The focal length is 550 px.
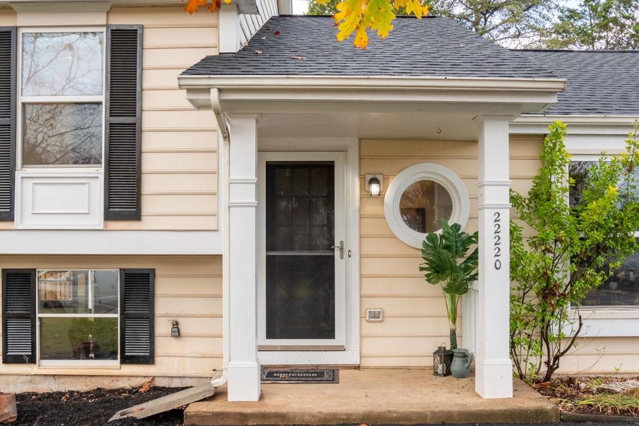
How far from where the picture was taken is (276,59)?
16.2 feet

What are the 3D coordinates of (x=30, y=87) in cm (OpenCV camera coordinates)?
(-288, -124, 577)

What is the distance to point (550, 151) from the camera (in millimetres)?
5263

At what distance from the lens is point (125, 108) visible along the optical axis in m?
5.65

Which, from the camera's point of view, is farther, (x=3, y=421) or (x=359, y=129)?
(x=359, y=129)

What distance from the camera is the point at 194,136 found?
5613mm

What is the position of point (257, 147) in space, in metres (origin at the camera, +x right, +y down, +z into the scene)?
(-0.64, -0.67, 5.93)

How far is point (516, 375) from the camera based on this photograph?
5.34 meters

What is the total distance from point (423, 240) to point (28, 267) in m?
4.04

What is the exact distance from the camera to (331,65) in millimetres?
4780

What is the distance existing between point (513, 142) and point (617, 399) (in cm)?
267

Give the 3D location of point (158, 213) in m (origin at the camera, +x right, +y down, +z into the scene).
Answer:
(-1.58, 0.02, 5.56)

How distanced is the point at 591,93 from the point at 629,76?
0.90 metres

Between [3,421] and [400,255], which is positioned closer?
[3,421]

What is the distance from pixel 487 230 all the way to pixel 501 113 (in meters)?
0.98

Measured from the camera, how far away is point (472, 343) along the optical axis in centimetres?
539

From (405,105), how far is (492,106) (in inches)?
28.3

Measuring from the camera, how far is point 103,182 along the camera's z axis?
5.58 metres

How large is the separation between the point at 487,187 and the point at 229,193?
2144mm

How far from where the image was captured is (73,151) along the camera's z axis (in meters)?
5.71

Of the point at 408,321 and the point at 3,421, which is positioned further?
the point at 408,321
